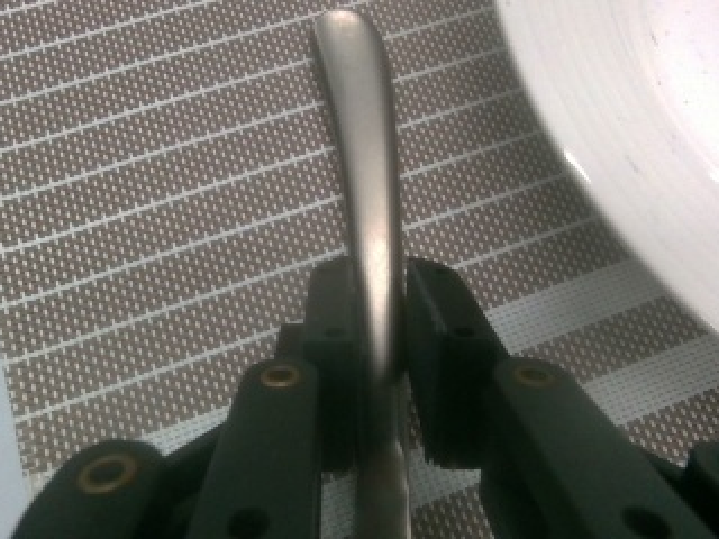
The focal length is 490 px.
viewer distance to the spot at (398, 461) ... 8.8 centimeters
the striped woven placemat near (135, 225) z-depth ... 11.1 centimeters
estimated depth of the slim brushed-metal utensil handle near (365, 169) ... 10.5 centimeters
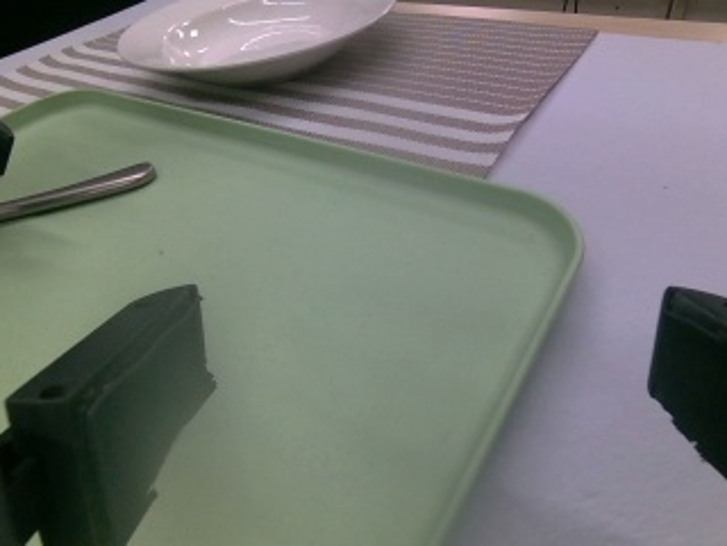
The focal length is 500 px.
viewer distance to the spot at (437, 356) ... 16.6 centimeters
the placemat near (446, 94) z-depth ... 30.3 centimeters
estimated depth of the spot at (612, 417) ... 14.5 centimeters
